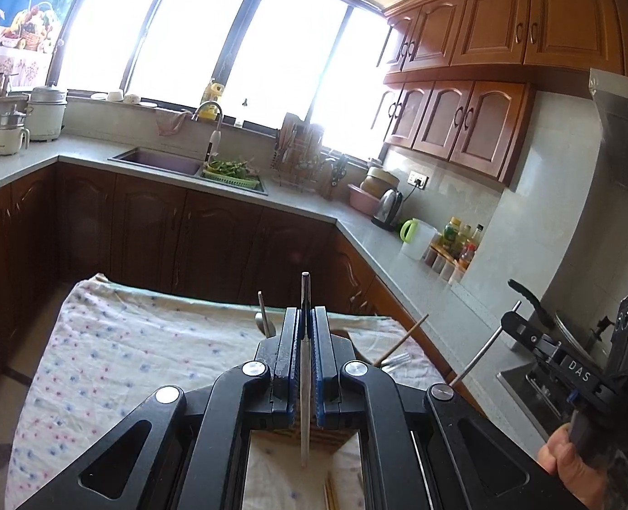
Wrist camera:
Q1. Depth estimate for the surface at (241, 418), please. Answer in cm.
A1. The surface at (241, 418) sits about 6.3 cm away.

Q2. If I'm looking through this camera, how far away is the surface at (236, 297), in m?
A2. I'd say 1.430 m.

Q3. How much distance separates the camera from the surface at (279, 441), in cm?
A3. Looks like 33.5 cm.

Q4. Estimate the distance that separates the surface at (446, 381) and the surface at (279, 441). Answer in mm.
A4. That's roughly 468 mm.

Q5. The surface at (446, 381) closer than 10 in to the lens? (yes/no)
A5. no

